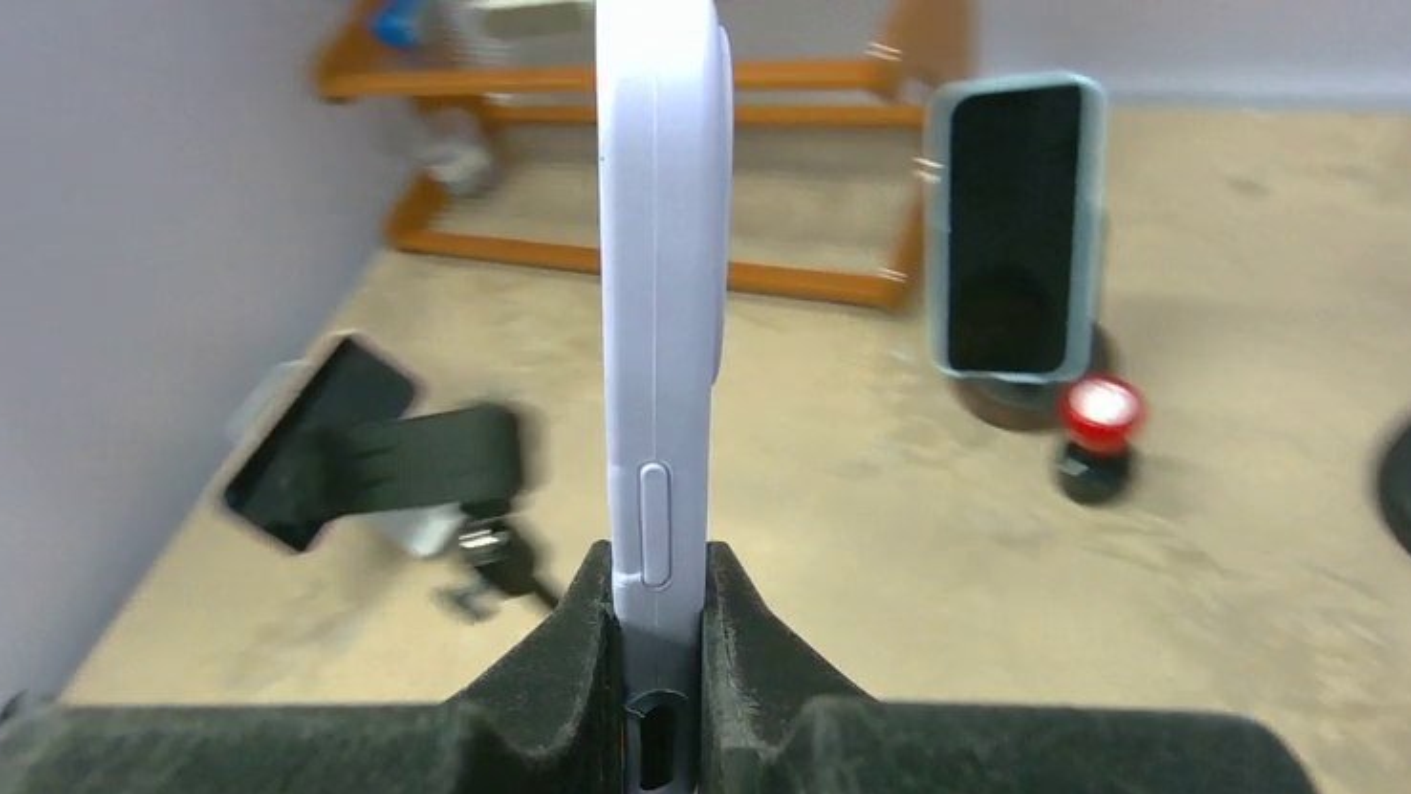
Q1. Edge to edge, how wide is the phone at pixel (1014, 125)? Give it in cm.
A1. 8.1

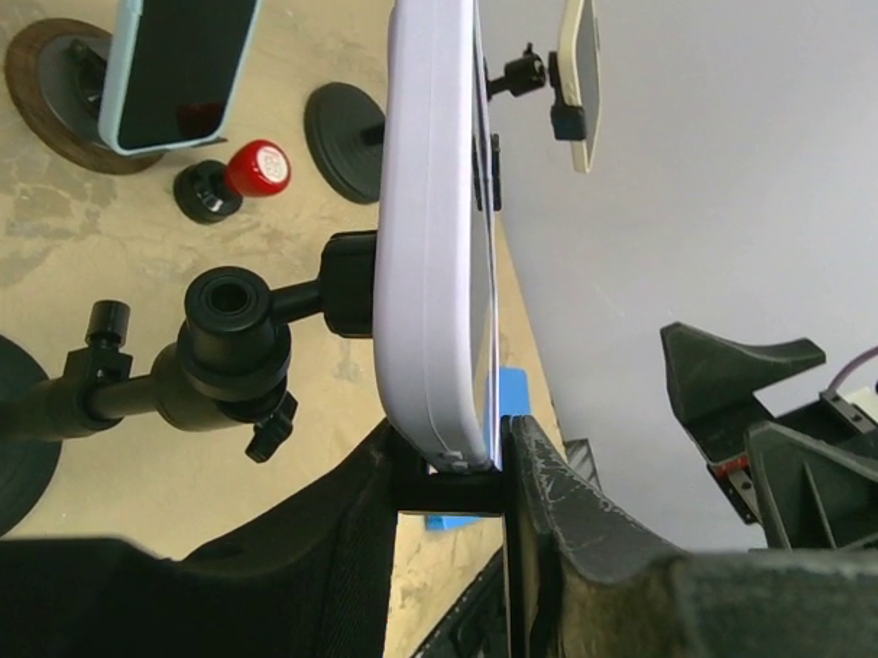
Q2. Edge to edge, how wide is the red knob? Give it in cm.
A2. 4.1

